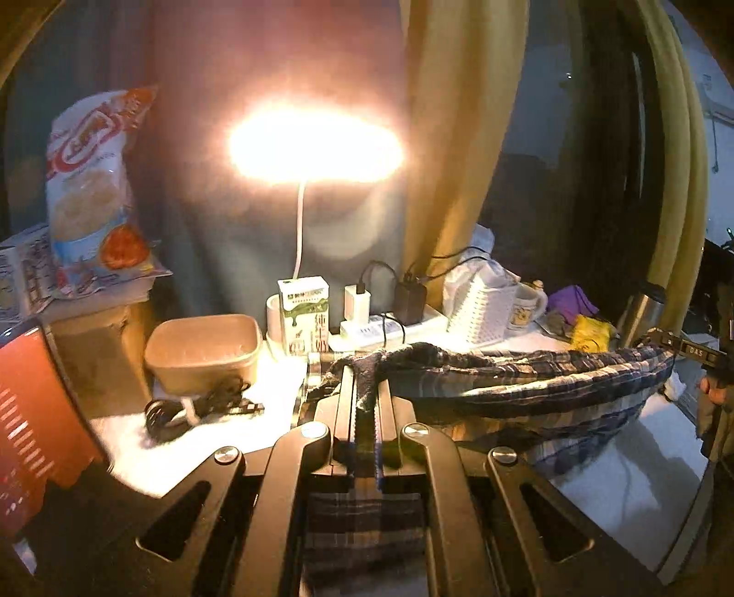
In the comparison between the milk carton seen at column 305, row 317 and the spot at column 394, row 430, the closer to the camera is the spot at column 394, row 430.
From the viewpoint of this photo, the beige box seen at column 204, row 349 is 31.3 centimeters away.
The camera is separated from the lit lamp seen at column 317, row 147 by 29.1 centimeters.
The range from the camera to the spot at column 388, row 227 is 38.4 centimeters.
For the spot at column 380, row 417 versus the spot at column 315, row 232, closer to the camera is the spot at column 380, row 417.
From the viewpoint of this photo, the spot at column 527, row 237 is 70.1 centimeters away.
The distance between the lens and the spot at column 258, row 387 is 34.5 centimeters.
